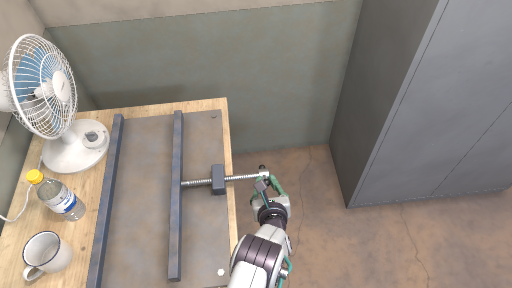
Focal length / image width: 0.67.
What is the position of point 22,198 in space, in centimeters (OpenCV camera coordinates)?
(-68.4, 16.0, 101.2)

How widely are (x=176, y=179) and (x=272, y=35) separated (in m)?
0.785

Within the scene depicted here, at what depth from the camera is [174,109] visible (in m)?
1.185

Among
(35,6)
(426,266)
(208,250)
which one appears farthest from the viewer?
(426,266)

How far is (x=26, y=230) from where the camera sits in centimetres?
95.5

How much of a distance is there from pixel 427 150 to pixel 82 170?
1317 millimetres

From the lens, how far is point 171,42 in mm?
1415

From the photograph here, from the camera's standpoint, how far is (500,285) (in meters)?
1.667

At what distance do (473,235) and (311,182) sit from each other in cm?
87.9

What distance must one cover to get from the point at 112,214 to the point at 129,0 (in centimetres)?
77.7

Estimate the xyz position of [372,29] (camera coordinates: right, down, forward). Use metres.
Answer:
(0.432, -0.425, 1.281)

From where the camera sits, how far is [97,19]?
51.15 inches

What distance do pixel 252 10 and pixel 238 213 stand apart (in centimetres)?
108.2

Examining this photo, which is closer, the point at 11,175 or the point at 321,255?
the point at 11,175

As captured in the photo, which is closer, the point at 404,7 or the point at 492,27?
the point at 492,27

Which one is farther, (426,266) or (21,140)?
(426,266)

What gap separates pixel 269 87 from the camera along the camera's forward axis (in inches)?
66.66

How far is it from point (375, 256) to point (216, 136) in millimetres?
1164

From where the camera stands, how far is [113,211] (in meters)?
0.957

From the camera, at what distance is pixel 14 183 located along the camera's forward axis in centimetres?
103.7

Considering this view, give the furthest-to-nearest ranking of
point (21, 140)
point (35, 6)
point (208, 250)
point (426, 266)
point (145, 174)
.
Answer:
point (426, 266) > point (35, 6) > point (21, 140) > point (145, 174) > point (208, 250)

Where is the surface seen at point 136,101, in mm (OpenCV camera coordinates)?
(-580, -206, 1676)

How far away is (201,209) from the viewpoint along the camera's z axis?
951 millimetres
